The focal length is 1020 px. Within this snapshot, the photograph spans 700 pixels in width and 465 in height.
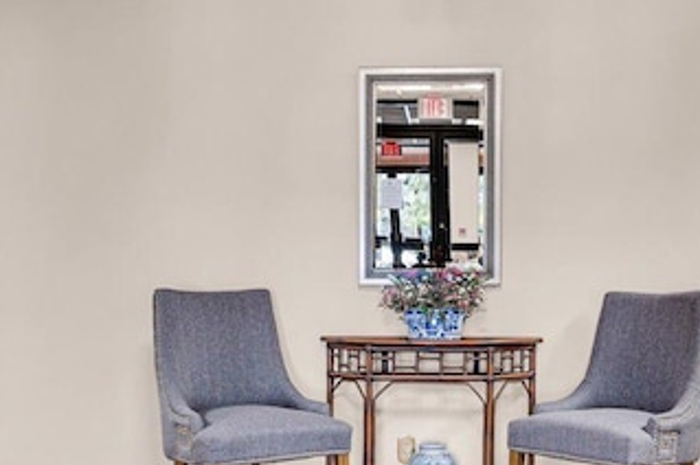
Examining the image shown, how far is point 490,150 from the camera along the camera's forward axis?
4056mm

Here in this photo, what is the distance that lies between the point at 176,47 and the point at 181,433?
1611 mm

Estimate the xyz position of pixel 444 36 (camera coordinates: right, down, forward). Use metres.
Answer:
(0.38, -0.78, 4.12)

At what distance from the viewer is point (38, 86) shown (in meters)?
4.24

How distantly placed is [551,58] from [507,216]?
25.5 inches

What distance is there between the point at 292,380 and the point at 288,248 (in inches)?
20.7

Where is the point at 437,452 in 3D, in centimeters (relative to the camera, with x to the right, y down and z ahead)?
(33, 84, 383)

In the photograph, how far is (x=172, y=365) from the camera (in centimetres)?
367

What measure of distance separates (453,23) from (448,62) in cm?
16

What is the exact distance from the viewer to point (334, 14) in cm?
416

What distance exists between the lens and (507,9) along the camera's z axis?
4099 millimetres

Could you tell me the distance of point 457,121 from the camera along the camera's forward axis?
409 cm

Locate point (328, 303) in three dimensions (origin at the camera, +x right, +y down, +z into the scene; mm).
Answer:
(-86, 286, 4094)

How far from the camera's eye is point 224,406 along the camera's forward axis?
378cm

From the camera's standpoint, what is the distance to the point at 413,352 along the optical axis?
3.90m

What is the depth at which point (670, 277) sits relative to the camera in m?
3.97

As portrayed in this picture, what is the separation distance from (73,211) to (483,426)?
1844mm

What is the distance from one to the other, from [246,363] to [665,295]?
1.60m
